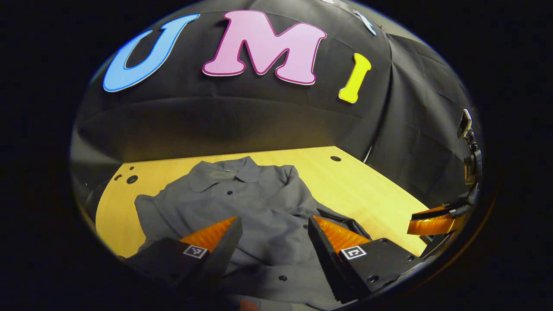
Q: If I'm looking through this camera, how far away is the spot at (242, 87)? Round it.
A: 36 centimetres.
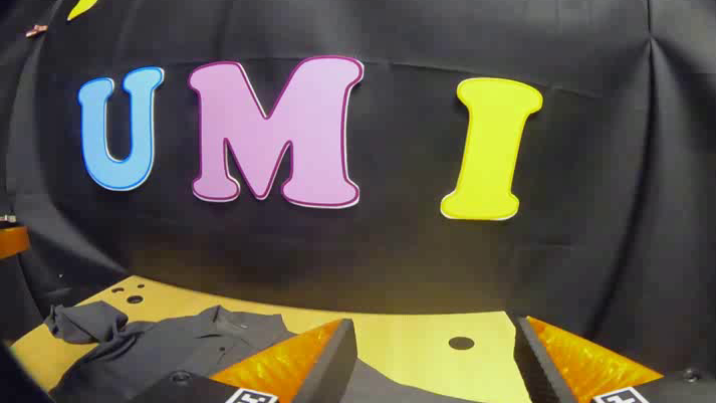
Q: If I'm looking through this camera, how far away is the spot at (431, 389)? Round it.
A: 46 centimetres.
